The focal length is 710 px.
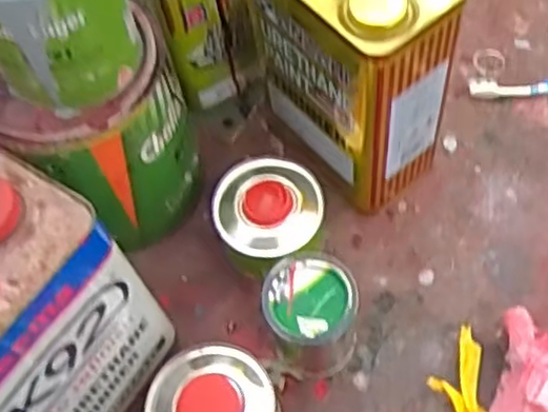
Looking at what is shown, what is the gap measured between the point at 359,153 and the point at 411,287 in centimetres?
14.5

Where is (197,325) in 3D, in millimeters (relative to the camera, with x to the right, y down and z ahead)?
(-70, 111, 673)

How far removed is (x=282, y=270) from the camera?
57.8 cm

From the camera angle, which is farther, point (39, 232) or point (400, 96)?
point (400, 96)

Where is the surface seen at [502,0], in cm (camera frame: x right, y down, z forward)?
(27.3, -24.5, 82.1)

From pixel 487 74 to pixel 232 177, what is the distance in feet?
1.032

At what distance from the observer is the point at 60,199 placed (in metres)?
0.454

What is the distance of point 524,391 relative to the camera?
0.559m

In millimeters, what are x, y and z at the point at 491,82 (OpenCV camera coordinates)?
(240, -135, 757)

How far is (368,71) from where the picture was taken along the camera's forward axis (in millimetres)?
509

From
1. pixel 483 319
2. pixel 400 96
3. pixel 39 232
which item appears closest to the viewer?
pixel 39 232

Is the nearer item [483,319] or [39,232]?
[39,232]

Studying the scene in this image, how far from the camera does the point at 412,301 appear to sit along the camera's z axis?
0.659 metres

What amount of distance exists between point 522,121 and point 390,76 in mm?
291

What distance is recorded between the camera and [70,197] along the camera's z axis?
45.6 cm

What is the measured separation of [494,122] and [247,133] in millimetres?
265

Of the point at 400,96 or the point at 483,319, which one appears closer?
the point at 400,96

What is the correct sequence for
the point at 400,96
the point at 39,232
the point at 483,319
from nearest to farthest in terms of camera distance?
1. the point at 39,232
2. the point at 400,96
3. the point at 483,319

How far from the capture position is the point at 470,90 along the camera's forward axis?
75.6 cm

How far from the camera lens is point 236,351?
0.605 meters

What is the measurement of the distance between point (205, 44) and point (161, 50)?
11.1 centimetres

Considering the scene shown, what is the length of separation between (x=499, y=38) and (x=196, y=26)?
13.89 inches

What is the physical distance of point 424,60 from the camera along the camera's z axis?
1.725 ft
